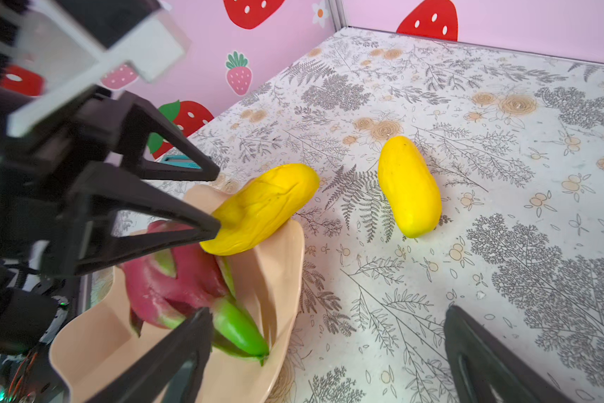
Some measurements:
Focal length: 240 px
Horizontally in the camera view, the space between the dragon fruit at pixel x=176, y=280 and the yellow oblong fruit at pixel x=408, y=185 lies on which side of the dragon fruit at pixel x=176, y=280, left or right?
Right
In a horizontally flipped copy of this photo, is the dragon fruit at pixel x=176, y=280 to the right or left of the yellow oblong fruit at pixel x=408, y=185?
Right
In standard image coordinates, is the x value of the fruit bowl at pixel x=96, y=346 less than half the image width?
Yes
